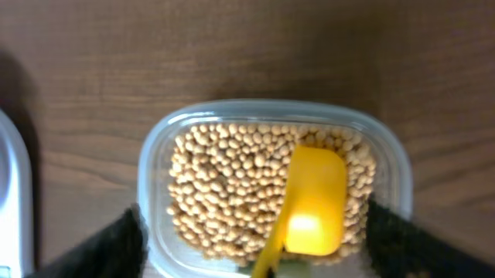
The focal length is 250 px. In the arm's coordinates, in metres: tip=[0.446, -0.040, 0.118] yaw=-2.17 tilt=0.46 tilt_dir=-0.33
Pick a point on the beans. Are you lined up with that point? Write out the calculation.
Beans: at (224, 185)
Spot straight below the gripper: (259, 191)
Error right in the image: about -0.022 m
Error up in the image: about 0.004 m
Image right, in the arm's axes = (cos(yaw), sin(yaw)) = (cos(-2.17), sin(-2.17)) = (-0.564, -0.826)
Image up, in the arm's axes = (-sin(yaw), cos(yaw)) = (0.826, -0.564)
Move = error right * image right + error up * image up = -0.022 * (-0.564, -0.826) + 0.004 * (0.826, -0.564) = (0.016, 0.016) m
Target = tip + move = (0.446, -0.040) + (0.016, 0.016) = (0.462, -0.024) m
Length of the move = sqrt(0.016^2 + 0.016^2) = 0.023 m
Lined up (within 0.02 m)? 0.023 >= 0.02, so no
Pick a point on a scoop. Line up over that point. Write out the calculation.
Scoop: at (314, 202)
Spot straight below the gripper: (259, 191)
Error right in the image: about 0.033 m
Error up in the image: about -0.002 m
Image right, in the arm's axes = (cos(yaw), sin(yaw)) = (cos(-2.17), sin(-2.17)) = (-0.564, -0.826)
Image up, in the arm's axes = (-sin(yaw), cos(yaw)) = (0.826, -0.564)
Move = error right * image right + error up * image up = 0.033 * (-0.564, -0.826) + (-0.002) * (0.826, -0.564) = (-0.020, -0.026) m
Target = tip + move = (0.446, -0.040) + (-0.020, -0.026) = (0.426, -0.066) m
Length of the move = sqrt((-0.020)^2 + (-0.026)^2) = 0.033 m
Lined up to begin with (within 0.02 m)? 0.033 >= 0.02, so no
